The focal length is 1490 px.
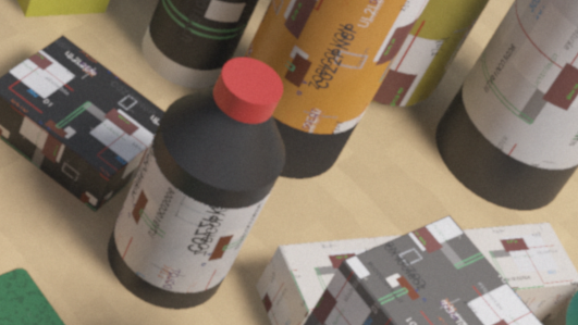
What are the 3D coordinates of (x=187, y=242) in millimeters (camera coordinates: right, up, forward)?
(-49, -39, 725)

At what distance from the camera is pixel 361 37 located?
77.8 cm

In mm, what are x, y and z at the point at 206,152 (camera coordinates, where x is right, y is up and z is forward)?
(-39, 5, 693)

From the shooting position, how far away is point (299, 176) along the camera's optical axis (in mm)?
858

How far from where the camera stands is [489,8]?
41.00 inches

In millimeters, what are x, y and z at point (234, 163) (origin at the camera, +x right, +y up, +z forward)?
(-25, -1, 695)

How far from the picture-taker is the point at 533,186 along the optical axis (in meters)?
0.893

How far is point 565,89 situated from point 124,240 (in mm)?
267

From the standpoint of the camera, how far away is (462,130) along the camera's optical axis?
0.896 meters

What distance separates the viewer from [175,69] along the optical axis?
2.848 feet

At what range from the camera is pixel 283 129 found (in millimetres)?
830

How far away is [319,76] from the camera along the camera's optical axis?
79.9 centimetres

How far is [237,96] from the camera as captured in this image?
679 millimetres
